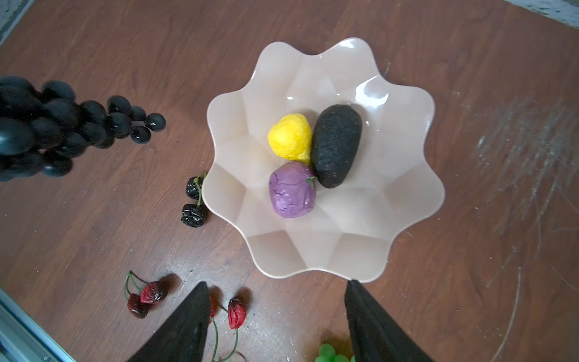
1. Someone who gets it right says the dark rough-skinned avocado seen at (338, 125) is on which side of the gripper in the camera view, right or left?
right
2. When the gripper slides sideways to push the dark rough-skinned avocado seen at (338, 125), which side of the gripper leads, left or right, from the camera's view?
right
